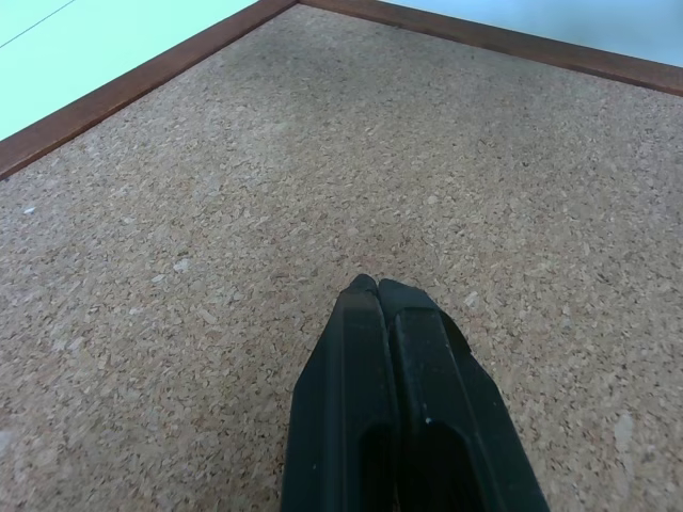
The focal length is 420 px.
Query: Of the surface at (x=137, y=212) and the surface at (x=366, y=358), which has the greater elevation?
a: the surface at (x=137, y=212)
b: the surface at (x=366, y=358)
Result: b: the surface at (x=366, y=358)
